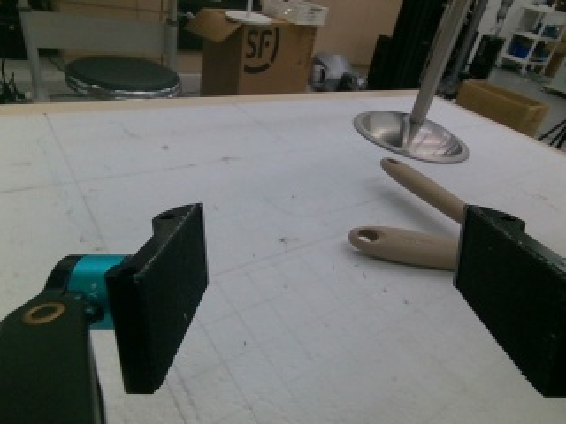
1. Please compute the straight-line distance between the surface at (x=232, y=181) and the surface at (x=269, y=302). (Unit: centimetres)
Roughly 13.3 cm.
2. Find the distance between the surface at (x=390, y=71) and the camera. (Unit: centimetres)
Roughly 234.6 cm.
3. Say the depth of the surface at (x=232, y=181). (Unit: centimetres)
Roughly 32.0 cm.
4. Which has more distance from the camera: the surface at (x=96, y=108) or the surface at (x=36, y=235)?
The surface at (x=96, y=108).
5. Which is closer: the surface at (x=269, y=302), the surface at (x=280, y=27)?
The surface at (x=269, y=302).
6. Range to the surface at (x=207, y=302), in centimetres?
Roughly 21.1 cm.
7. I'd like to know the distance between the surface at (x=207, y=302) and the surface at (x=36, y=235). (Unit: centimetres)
Roughly 11.4 cm.
